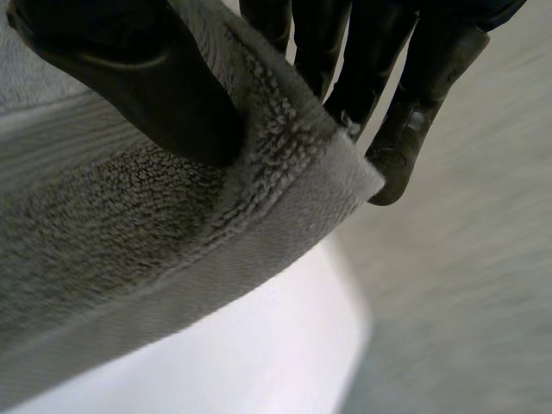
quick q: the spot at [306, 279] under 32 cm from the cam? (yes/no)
no
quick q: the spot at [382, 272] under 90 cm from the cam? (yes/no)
yes
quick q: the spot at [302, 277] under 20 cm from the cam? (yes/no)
no
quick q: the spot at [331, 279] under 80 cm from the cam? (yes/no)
yes
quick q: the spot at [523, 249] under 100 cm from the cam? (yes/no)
yes
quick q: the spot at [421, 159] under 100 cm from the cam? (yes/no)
yes
